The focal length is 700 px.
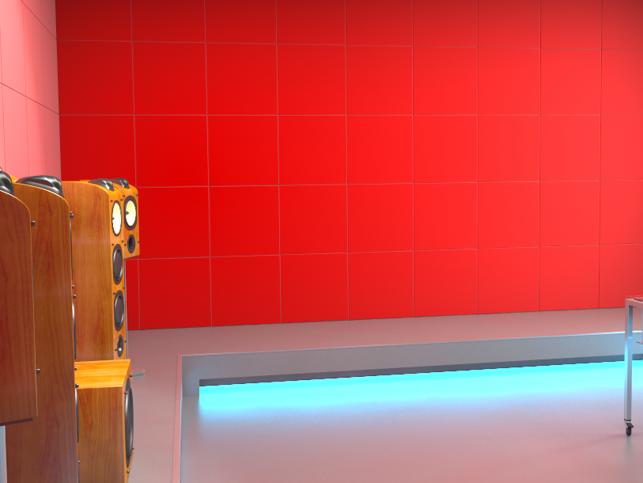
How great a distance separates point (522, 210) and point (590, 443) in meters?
2.30

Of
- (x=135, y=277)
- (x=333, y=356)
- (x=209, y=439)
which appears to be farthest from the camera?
(x=135, y=277)

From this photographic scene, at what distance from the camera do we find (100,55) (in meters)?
4.70

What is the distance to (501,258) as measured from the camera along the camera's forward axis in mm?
5378

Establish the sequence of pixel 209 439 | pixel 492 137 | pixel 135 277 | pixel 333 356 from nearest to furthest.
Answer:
pixel 209 439, pixel 333 356, pixel 135 277, pixel 492 137

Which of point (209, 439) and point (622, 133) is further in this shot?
point (622, 133)

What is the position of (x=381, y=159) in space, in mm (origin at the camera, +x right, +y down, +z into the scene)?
(439, -600, 5134)

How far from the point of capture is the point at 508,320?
16.9ft

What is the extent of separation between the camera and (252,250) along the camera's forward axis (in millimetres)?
5010

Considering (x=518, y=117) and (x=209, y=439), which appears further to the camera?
(x=518, y=117)

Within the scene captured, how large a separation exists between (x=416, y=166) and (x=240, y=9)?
169 cm

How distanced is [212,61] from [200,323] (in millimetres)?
1847

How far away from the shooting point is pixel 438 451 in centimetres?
335

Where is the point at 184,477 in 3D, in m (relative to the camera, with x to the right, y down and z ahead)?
(-0.59, 1.02, 3.06)

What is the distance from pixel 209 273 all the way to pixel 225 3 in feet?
6.21

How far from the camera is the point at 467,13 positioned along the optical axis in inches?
204

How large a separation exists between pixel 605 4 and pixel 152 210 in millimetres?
3739

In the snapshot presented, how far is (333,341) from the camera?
4.51 meters

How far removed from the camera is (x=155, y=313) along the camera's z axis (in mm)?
4916

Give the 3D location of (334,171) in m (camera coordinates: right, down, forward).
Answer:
(0.10, -0.51, 5.08)

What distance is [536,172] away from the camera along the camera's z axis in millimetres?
5377

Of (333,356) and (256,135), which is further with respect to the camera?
(256,135)

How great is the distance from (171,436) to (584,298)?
12.4 feet
